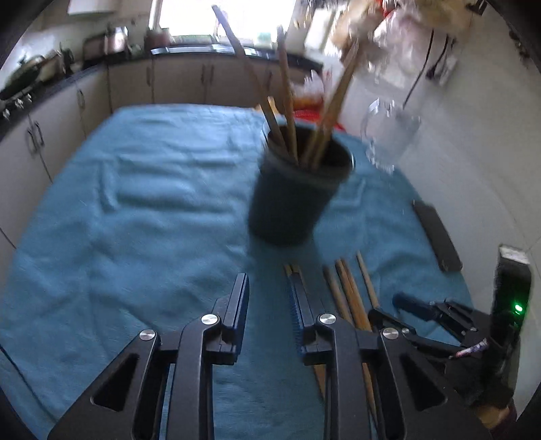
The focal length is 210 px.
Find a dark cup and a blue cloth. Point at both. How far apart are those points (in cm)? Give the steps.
Dark cup: pixel (290, 197), depth ~ 16.2 cm
Blue cloth: pixel (138, 236), depth ~ 17.9 cm
Gap across the image ~ 15.1 cm
Depth gap = 17.9 - 16.2 = 1.7 cm
Straight-line distance = sqrt(gap across the image**2 + depth gap**2) = sqrt(15.1**2 + 1.7**2) = 15.2 cm
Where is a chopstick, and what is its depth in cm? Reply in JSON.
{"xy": [271, 121], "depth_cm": 14.7}
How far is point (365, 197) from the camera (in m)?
0.312
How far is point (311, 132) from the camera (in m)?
0.184
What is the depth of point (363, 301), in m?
0.195
